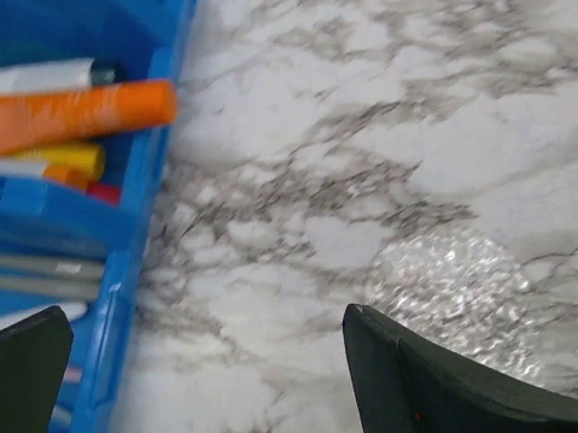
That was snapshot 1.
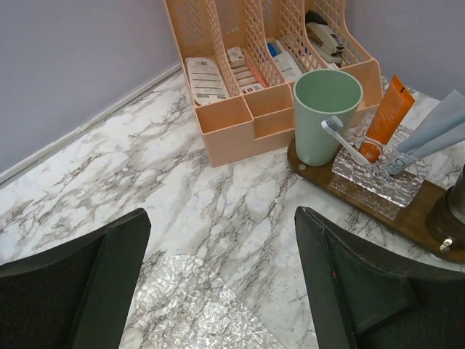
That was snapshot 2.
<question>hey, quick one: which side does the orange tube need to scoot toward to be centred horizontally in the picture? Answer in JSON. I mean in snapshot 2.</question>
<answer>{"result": "left"}</answer>
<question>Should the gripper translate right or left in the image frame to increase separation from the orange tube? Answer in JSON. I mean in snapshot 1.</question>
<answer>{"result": "right"}</answer>
